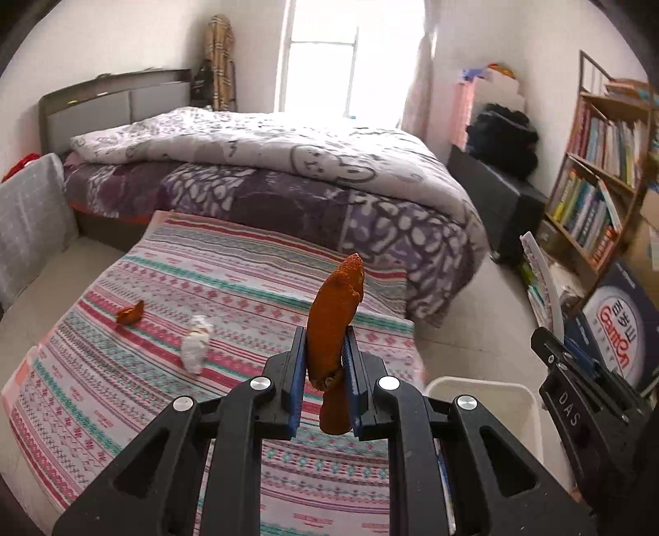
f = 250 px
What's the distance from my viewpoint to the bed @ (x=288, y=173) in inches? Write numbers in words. Twenty-three inches
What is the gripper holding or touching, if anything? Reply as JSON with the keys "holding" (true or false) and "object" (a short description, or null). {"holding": true, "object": "curved orange-brown piece, like a strip of peel"}
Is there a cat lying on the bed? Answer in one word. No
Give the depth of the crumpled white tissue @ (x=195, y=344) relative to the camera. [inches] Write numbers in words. Eleven inches
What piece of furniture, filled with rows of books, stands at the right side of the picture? A bookshelf
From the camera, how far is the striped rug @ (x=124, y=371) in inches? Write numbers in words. Ten inches
